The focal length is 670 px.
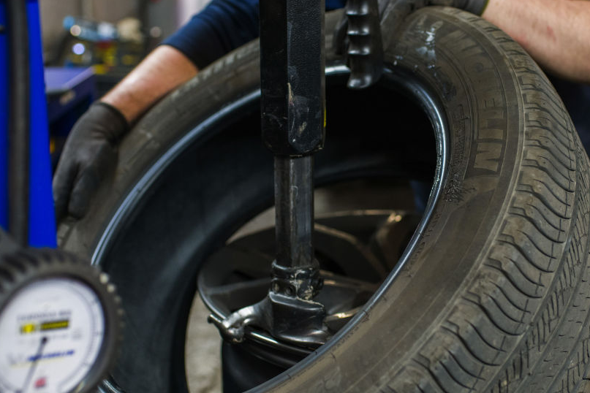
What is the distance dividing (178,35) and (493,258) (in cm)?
109

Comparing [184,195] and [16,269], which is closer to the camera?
[16,269]

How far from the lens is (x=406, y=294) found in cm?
70

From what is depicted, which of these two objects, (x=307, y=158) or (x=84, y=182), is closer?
(x=307, y=158)

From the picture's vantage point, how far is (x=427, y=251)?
73 cm

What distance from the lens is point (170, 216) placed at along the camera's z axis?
4.18 ft

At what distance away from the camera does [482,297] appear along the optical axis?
2.17 feet

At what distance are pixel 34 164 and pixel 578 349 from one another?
22.8 inches

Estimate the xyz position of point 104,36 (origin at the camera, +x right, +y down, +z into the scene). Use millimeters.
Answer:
(-1123, -945, 3950)

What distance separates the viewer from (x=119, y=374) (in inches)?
45.3

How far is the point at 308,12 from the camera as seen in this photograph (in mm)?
738

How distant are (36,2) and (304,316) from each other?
1.61 ft

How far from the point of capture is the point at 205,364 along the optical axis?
2182 millimetres

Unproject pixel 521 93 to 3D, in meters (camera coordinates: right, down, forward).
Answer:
(0.27, -0.12, 0.81)

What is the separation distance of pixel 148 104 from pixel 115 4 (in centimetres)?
470

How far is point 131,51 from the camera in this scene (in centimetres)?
394

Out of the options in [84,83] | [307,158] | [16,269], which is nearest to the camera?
[16,269]

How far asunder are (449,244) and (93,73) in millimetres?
2151

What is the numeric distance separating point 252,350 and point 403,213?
0.61m

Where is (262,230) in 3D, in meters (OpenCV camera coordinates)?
(-0.07, 0.07, 1.39)

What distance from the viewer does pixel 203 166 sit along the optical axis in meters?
1.29

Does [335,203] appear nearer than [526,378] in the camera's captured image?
No

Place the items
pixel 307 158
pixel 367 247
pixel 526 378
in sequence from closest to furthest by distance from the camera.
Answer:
1. pixel 526 378
2. pixel 307 158
3. pixel 367 247
